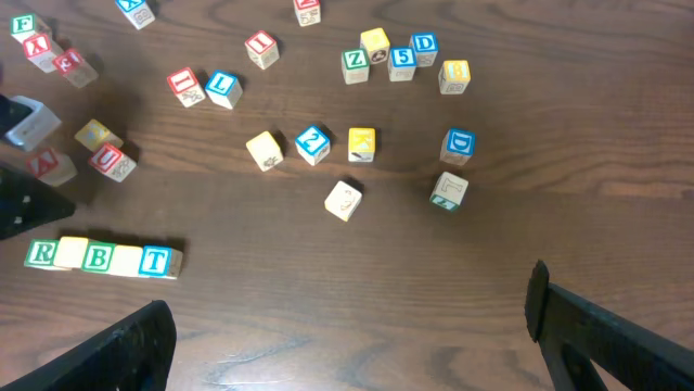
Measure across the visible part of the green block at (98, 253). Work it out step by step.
Actual span ≈ 3.0 cm
Opposite edges: (94, 271), (102, 242)
Span in pixels = sqrt((102 - 94)^2 + (271 - 242)^2) = 30 px
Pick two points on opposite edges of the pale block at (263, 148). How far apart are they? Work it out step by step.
Actual span ≈ 3.9 cm
Opposite edges: (257, 137), (274, 166)
Span in pixels = sqrt((274 - 257)^2 + (166 - 137)^2) = 34 px
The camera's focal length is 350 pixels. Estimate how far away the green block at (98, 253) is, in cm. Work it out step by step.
Distance = focal length * actual span / span in pixels = 350 * 3.0 / 30 = 35.0 cm
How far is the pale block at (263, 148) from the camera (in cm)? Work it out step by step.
Distance = focal length * actual span / span in pixels = 350 * 3.9 / 34 = 40.1 cm
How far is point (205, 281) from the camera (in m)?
0.388
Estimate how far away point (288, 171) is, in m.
0.429
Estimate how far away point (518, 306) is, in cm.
38.3
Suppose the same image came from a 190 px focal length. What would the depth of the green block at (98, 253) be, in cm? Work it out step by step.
Distance = focal length * actual span / span in pixels = 190 * 3.0 / 30 = 19.0 cm
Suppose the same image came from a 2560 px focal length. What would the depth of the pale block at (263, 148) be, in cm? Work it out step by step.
Distance = focal length * actual span / span in pixels = 2560 * 3.9 / 34 = 293.6 cm
